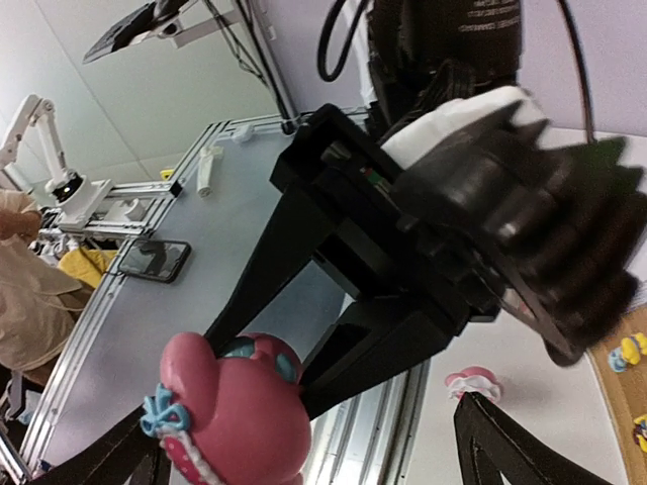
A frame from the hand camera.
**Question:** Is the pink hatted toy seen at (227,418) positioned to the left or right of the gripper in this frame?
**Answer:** Pretty sure it's left.

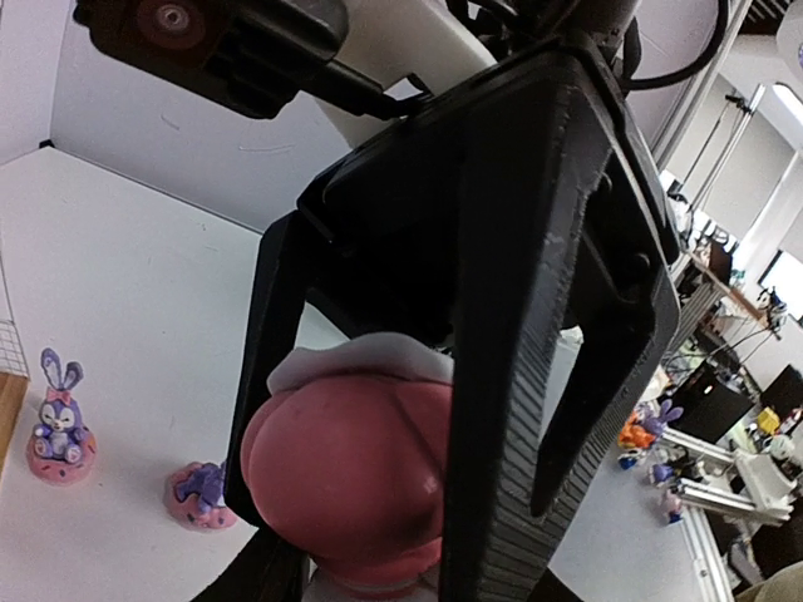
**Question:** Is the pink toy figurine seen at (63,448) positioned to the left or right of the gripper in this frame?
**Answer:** Pretty sure it's left.

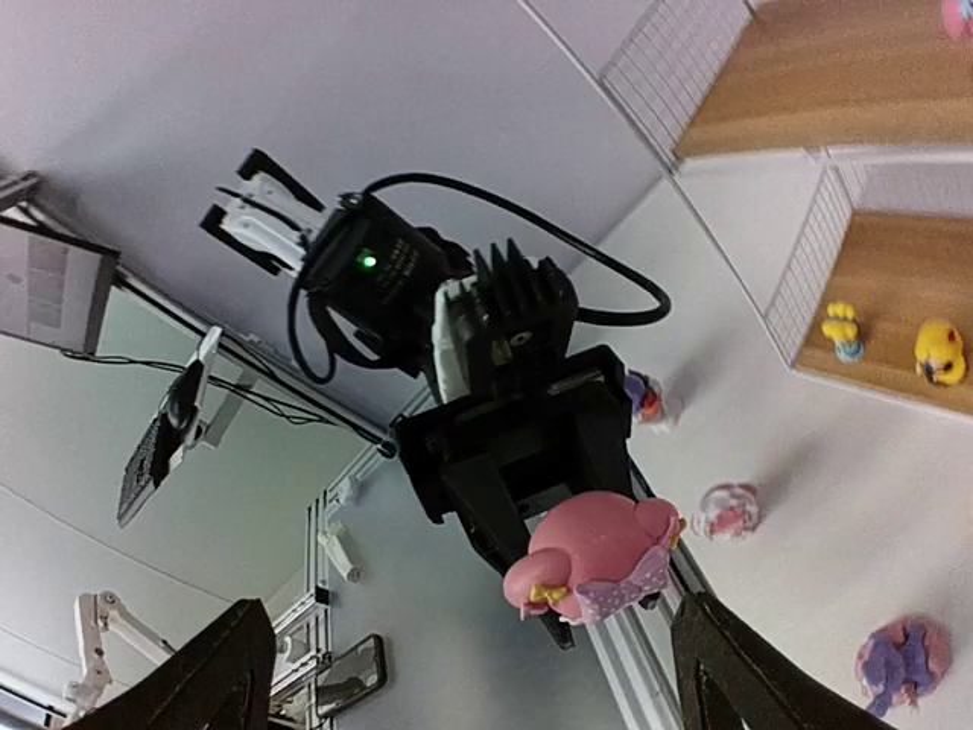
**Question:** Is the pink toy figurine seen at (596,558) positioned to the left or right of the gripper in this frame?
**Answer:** Pretty sure it's right.

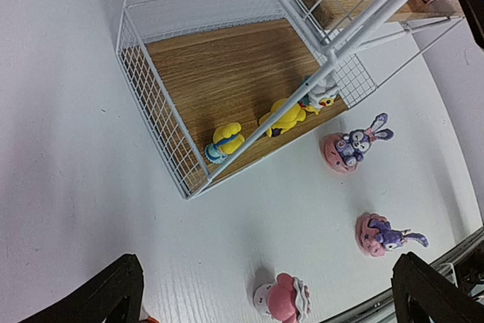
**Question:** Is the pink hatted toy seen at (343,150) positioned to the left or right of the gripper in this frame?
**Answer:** Pretty sure it's right.

